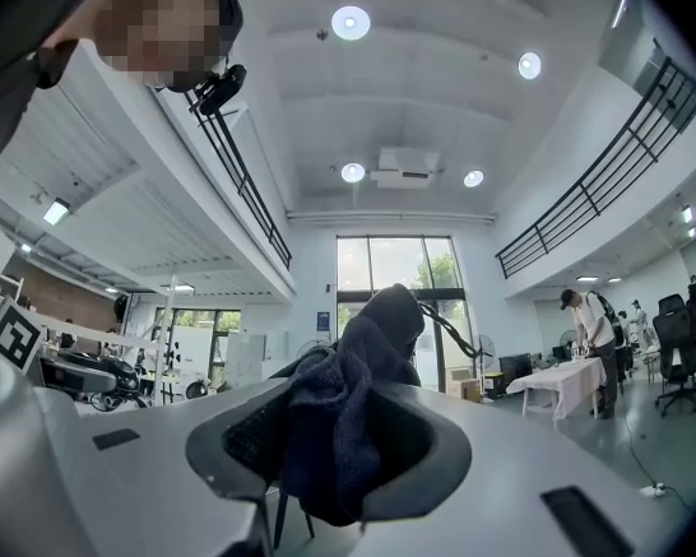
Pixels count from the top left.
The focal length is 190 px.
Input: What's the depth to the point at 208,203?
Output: about 1.47 meters
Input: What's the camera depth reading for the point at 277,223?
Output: about 4.27 meters
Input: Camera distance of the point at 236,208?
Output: about 1.82 meters
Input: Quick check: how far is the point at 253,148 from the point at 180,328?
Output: about 5.16 meters
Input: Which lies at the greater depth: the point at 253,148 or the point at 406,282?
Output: the point at 406,282
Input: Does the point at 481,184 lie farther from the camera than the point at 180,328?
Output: yes
